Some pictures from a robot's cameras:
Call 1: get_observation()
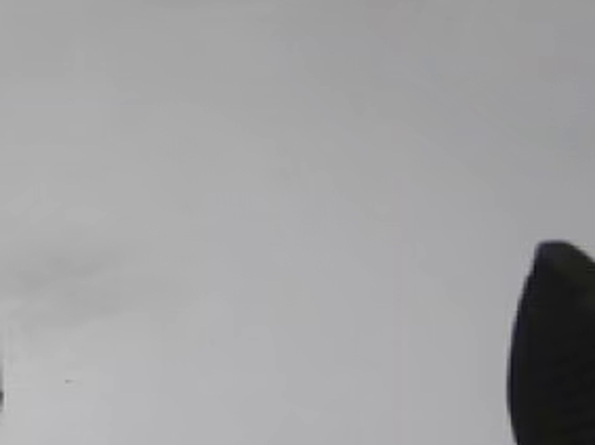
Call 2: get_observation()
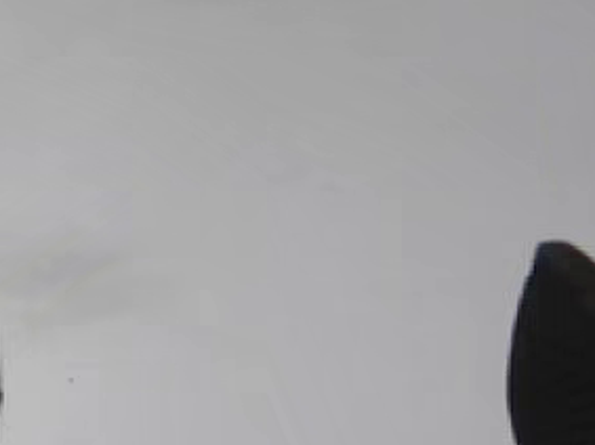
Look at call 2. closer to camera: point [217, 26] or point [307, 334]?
Point [307, 334].
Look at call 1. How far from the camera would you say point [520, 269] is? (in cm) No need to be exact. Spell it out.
Thirty-five centimetres.
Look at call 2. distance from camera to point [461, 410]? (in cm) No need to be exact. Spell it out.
Thirty-three centimetres.
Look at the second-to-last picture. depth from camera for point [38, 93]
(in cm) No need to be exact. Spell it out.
Thirty-nine centimetres.
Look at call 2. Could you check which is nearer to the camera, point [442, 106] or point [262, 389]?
Point [262, 389].
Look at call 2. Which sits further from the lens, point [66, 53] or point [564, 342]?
Point [66, 53].
